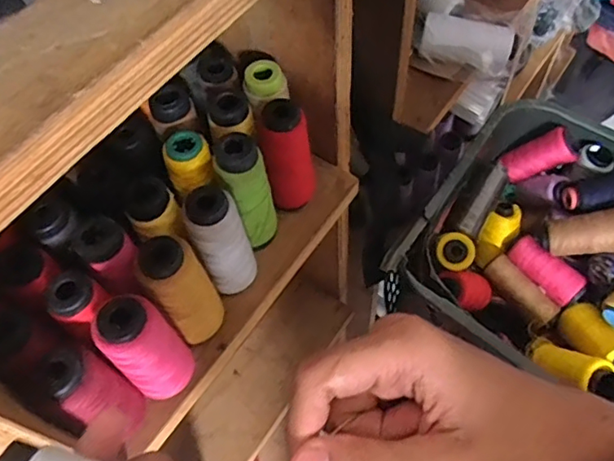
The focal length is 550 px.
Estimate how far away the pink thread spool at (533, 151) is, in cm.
81.7
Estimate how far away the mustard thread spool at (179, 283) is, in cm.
41.1
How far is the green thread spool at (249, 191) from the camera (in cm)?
45.1
